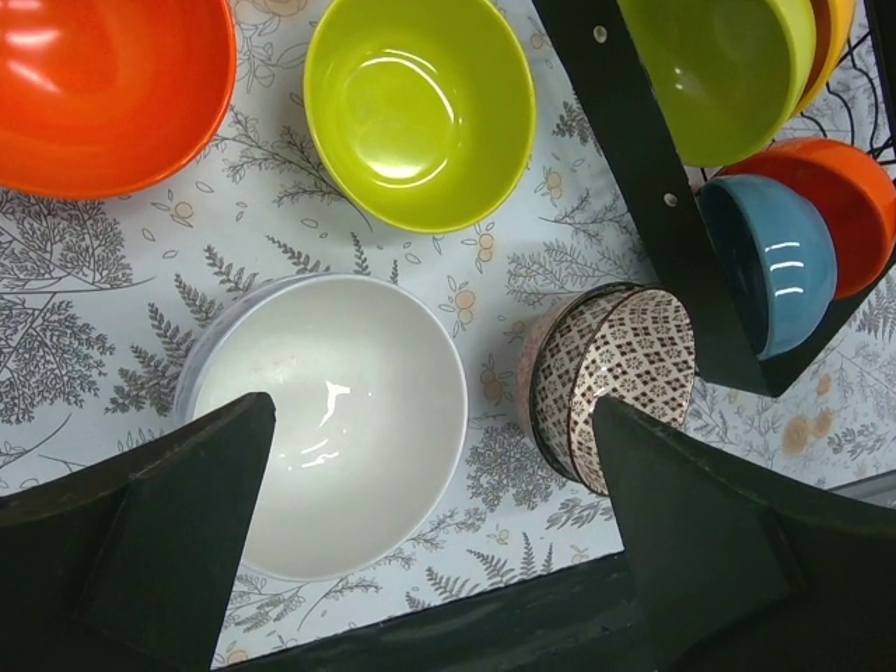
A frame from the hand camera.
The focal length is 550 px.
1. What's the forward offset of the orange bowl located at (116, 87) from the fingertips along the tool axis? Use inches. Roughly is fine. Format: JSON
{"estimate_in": 5}
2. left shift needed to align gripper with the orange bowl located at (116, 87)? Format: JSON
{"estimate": true}
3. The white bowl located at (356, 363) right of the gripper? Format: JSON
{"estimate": false}
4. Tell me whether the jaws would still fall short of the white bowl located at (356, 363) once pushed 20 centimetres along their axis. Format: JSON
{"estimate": false}
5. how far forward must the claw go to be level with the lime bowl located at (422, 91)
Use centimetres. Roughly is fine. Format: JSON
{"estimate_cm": 20}
